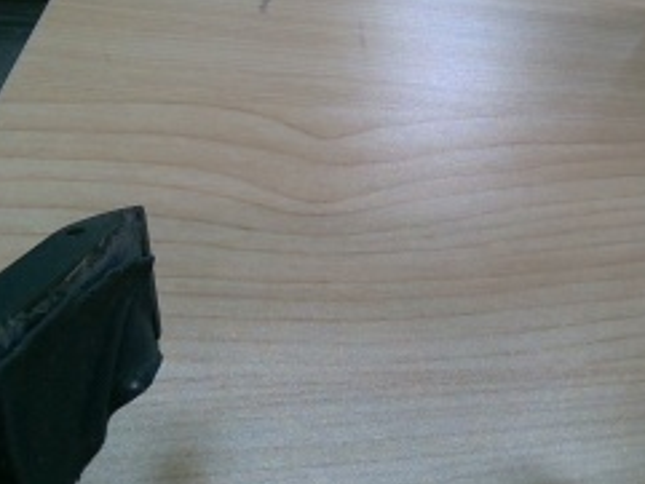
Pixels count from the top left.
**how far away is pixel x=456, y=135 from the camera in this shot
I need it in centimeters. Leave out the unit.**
19.5

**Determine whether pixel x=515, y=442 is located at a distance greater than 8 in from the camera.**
No.

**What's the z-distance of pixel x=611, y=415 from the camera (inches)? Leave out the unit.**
5.3

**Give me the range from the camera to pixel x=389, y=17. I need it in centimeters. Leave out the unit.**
23.9

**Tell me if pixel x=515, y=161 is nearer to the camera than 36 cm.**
Yes.

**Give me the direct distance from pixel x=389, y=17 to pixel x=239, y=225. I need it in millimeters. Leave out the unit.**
128

